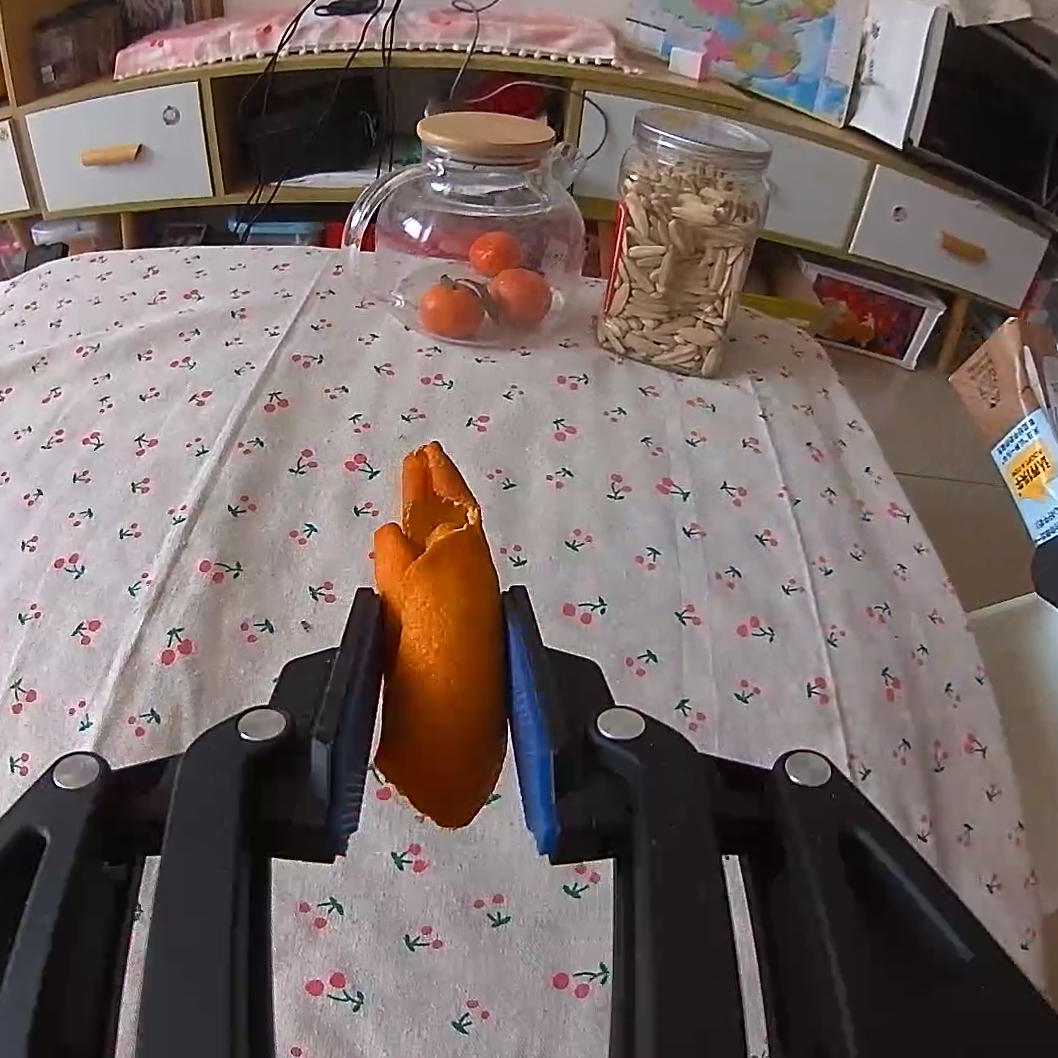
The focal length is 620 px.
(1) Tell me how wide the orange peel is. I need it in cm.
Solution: 2.0 cm
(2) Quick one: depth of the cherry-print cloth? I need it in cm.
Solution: 27.9 cm
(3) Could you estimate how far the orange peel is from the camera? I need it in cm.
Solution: 9.2 cm
